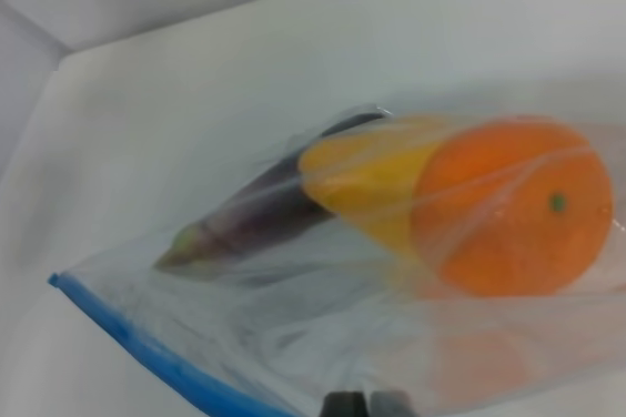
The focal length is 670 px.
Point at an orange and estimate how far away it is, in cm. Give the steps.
Pixel: (512, 213)
Endpoints: (414, 206), (612, 206)
Apparent size = 612 − 414 = 198 px
Physical size ≈ 9.4 cm
Depth = focal length × physical size / apparent size = 670 × 9.4 / 198 = 31.8 cm
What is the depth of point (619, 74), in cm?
31.9
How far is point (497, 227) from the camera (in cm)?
31.7
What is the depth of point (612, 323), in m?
0.294
